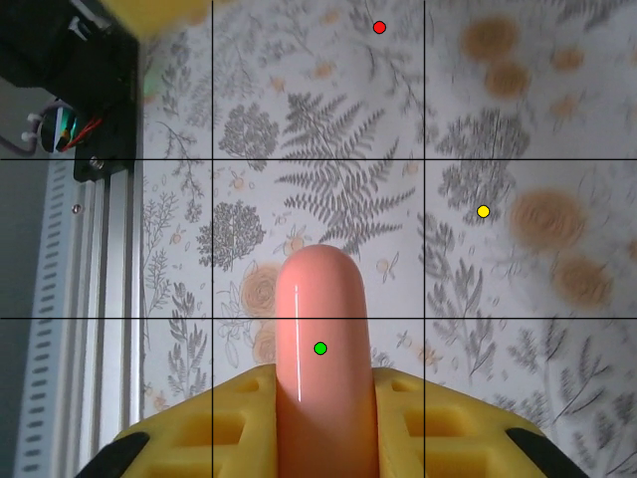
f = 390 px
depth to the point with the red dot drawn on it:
0.33 m.
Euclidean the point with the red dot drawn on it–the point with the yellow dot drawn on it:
0.19 m.
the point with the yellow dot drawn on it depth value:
0.25 m.
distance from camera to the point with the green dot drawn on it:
0.08 m.
